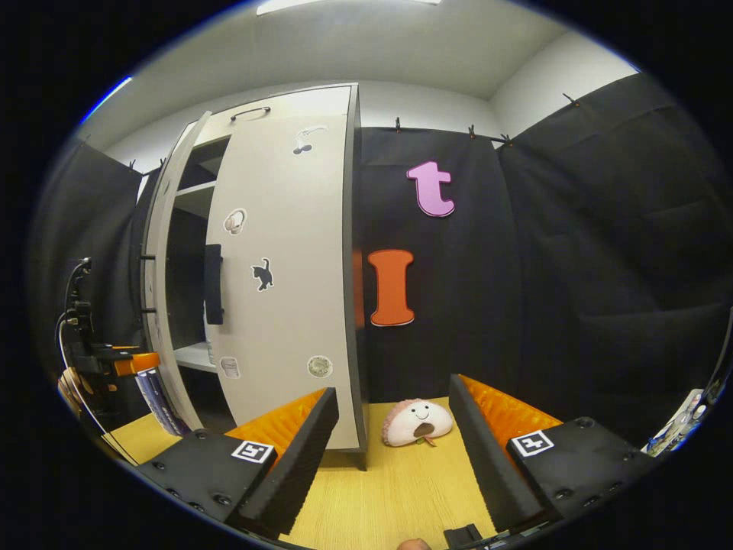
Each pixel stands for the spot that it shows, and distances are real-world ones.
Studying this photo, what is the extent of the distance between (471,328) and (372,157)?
3.303 feet

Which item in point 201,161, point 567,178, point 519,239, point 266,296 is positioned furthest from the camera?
point 519,239

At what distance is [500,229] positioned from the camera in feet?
3.278

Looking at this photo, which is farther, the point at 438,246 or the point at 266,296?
the point at 438,246

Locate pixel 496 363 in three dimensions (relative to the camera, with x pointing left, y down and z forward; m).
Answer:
(-0.570, 0.444, 0.903)

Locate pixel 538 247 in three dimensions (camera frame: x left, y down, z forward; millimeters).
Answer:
(-758, -147, 880)

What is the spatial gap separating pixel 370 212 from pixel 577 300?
37.55 inches

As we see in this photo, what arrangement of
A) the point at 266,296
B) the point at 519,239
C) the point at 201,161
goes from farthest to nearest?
the point at 519,239 → the point at 201,161 → the point at 266,296

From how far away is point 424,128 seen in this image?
1114mm

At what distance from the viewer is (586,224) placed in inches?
25.35

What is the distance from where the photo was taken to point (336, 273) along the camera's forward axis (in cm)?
44.2

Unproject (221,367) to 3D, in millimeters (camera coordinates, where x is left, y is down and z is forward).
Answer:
(310, 215, 415)

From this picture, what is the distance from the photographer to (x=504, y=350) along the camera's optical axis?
909 millimetres

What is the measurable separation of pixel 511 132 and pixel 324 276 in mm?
1612

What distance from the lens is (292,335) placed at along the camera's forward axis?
429 mm

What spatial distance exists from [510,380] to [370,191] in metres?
1.177

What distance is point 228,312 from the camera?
1.410 ft

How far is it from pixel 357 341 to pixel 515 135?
1.632m

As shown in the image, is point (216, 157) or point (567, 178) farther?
point (567, 178)

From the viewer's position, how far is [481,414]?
0.088 m

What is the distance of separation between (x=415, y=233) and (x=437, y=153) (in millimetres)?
535

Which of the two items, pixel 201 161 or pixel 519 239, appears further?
pixel 519 239

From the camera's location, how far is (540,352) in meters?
0.798
